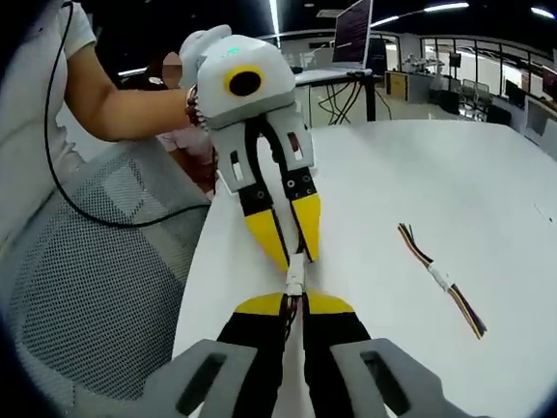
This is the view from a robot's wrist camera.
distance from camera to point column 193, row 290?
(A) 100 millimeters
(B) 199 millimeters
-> B
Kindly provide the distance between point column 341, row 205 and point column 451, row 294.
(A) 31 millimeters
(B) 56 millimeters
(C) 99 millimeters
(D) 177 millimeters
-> D
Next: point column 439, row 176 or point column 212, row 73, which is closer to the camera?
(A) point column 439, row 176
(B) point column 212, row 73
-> B
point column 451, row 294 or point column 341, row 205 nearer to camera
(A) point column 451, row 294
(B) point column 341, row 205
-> A
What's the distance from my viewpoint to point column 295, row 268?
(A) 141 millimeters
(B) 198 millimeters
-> A
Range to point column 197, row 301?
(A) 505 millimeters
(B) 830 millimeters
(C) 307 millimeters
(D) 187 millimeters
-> D
